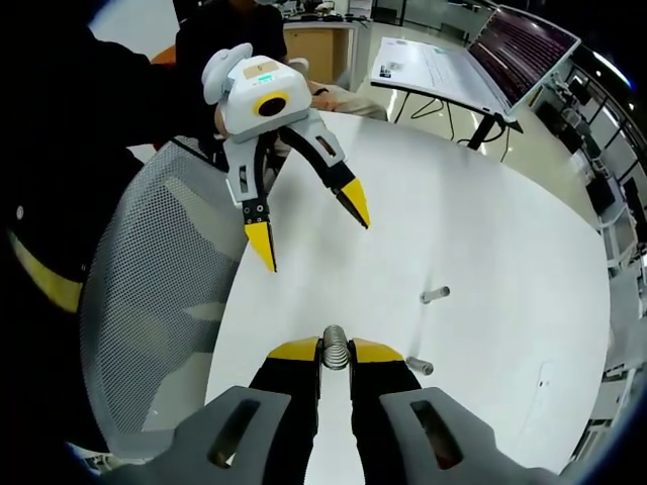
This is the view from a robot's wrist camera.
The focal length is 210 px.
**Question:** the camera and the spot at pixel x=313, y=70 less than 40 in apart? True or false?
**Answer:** false

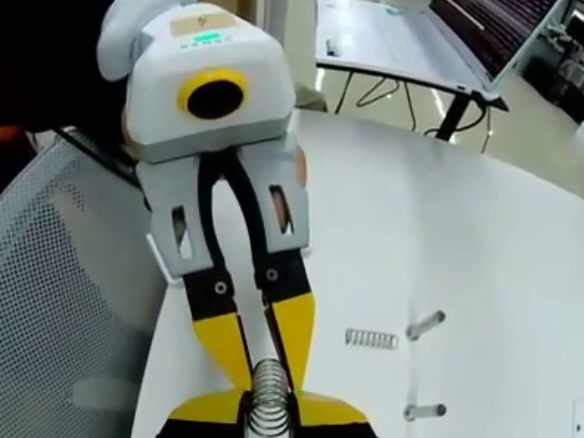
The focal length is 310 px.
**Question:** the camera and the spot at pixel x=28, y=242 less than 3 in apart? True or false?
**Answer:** false

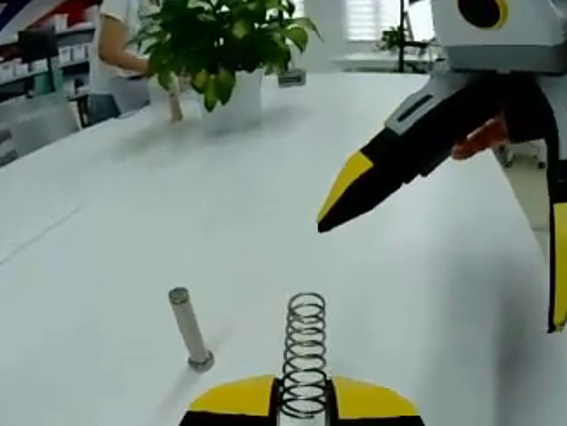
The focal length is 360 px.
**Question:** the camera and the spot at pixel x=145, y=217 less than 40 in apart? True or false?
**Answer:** true

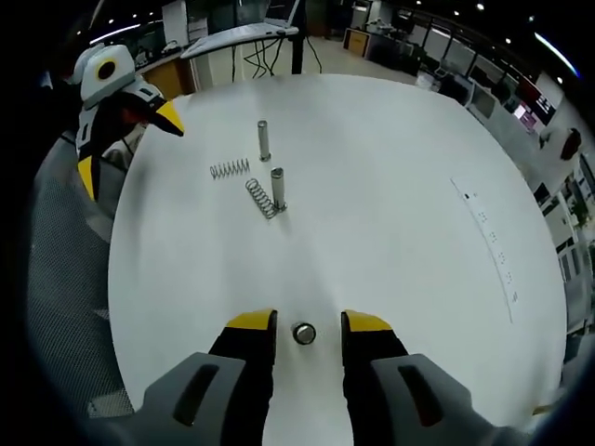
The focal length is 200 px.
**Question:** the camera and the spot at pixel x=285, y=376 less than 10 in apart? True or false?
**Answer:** true

